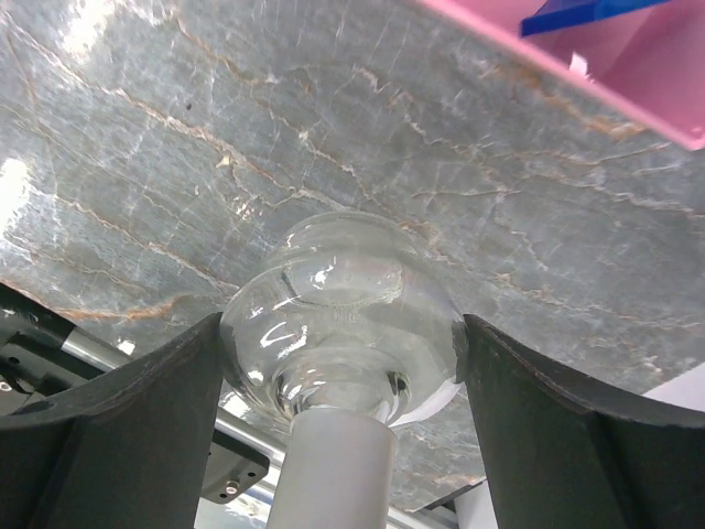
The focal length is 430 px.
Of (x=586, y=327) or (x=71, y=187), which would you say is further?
(x=586, y=327)

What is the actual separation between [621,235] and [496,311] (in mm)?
78

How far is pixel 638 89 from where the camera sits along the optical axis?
15.8 cm

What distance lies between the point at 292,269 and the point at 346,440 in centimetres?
4.8

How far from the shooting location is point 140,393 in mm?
84

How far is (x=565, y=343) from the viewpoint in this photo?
27.2cm

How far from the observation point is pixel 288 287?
12.2 cm

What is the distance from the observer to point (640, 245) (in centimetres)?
23.4

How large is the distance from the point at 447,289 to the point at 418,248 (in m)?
0.034

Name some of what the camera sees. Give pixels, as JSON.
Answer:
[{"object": "glass bulb", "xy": [342, 309]}]

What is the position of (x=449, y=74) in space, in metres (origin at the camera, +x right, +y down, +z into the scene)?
(0.044, -0.084, 0.188)

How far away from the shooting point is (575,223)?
22.6 cm

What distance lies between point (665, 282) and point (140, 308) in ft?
1.015

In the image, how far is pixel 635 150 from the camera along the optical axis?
206mm

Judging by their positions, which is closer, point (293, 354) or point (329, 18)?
point (293, 354)

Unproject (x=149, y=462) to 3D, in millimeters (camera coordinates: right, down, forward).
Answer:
(-41, 40, 88)

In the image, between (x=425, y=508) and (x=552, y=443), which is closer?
(x=552, y=443)

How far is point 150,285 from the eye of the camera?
249mm
